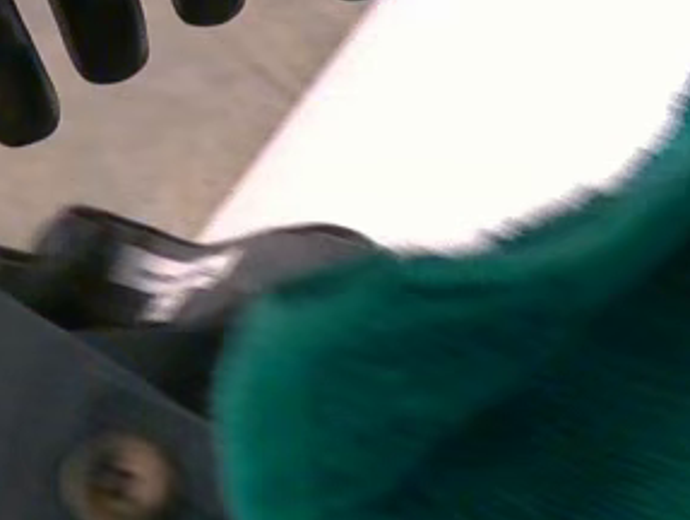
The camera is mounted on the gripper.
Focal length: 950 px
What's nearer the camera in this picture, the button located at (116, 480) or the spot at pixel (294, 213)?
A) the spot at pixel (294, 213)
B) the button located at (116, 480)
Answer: B)
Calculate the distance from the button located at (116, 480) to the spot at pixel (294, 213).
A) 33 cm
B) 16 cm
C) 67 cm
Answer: A)
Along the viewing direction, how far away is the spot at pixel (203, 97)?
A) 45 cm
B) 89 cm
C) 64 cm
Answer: C)
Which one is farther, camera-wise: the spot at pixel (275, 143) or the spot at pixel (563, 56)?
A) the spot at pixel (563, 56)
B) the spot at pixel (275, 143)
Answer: B)
